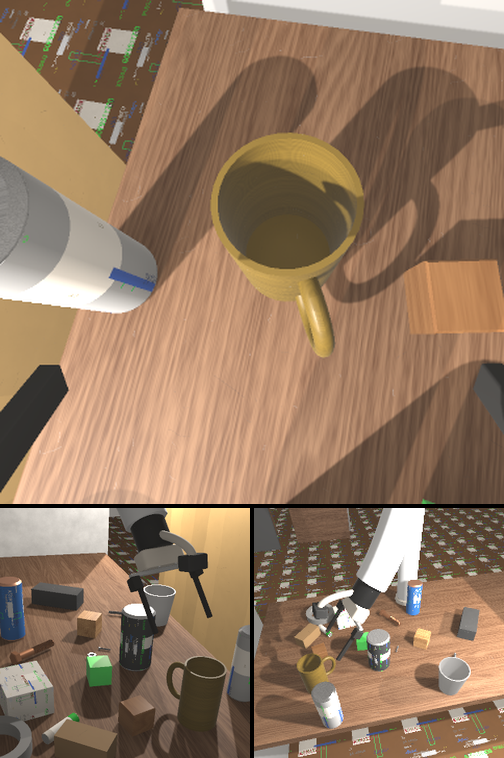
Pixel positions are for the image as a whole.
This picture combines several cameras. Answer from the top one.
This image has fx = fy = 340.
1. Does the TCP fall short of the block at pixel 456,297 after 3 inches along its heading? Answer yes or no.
Yes.
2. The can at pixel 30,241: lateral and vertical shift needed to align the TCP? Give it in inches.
3.5 inches to the left, 0.7 inches up.
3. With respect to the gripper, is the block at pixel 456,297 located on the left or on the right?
Right.
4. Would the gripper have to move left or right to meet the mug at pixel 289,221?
Right.
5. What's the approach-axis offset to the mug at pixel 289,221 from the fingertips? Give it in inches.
6.6 inches.
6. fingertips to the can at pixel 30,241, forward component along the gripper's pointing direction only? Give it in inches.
1.9 inches.
